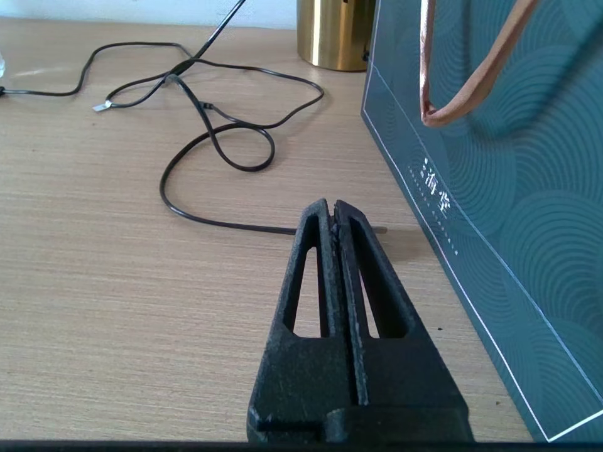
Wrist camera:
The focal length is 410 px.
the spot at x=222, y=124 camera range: 41.0 cm
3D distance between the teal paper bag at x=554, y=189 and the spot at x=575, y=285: 4.2 cm
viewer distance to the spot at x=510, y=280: 21.6 cm
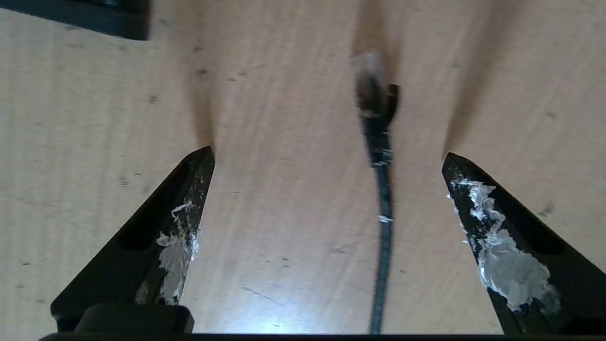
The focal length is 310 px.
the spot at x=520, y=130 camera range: 13.3 cm
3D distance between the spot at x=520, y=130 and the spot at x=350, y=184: 7.8 cm
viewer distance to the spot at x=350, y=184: 14.1 cm
